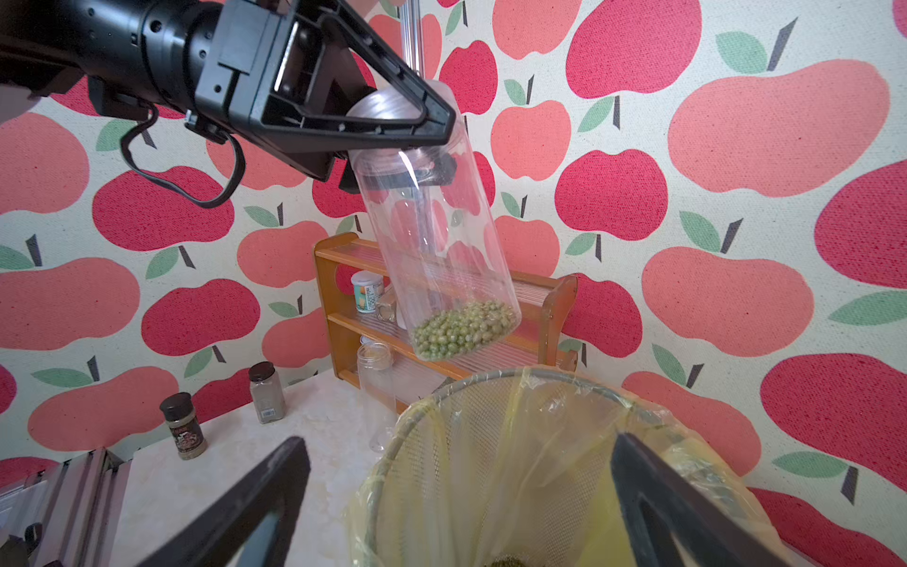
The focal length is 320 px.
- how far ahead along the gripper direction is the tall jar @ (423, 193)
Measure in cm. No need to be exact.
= 8
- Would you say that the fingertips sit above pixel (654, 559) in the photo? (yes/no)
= Yes.
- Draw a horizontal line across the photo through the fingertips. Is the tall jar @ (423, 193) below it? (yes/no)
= No.
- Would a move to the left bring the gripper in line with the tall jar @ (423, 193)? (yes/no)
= Yes.
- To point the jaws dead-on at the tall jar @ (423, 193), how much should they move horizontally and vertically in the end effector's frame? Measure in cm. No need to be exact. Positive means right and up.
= (-2, 5)
